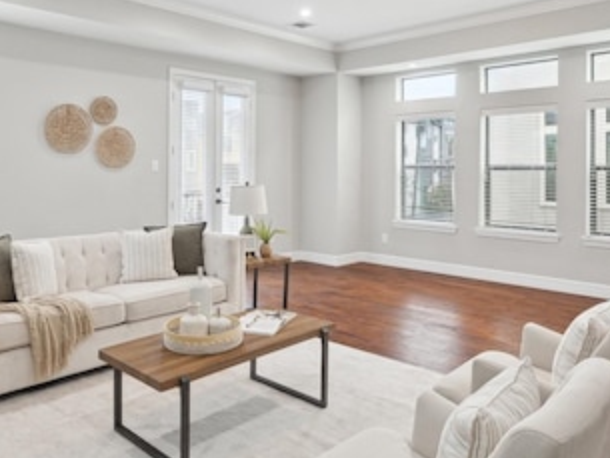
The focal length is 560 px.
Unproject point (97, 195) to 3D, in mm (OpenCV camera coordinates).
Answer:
(-2166, -360, 5619)

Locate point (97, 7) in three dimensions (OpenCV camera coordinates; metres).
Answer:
(-1.89, -2.02, 4.79)

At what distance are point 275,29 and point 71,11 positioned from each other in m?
2.61

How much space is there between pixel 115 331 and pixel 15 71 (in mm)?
2843

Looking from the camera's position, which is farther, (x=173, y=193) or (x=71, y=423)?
(x=173, y=193)

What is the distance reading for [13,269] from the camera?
3.43 metres

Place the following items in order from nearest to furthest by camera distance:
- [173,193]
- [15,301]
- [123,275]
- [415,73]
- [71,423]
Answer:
[71,423] < [15,301] < [123,275] < [173,193] < [415,73]

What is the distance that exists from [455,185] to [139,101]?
4035mm

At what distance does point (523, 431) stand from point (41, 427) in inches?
101

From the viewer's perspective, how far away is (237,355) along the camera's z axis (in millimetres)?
2735

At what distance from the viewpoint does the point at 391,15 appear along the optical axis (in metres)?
6.11

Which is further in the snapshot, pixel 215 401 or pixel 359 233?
pixel 359 233

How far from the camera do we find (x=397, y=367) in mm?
3938

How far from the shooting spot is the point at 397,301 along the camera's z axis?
5879 mm

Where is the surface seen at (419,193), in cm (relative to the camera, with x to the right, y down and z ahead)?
(151, -52, 776)

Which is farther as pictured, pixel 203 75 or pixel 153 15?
pixel 203 75

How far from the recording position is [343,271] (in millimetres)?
7552

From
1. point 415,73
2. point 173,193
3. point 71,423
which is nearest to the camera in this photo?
point 71,423

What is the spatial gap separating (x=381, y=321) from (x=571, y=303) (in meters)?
2.14

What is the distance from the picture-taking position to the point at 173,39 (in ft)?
18.2

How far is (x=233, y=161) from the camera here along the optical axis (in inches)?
283

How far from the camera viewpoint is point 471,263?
23.7 feet

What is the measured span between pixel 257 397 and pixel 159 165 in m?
3.59
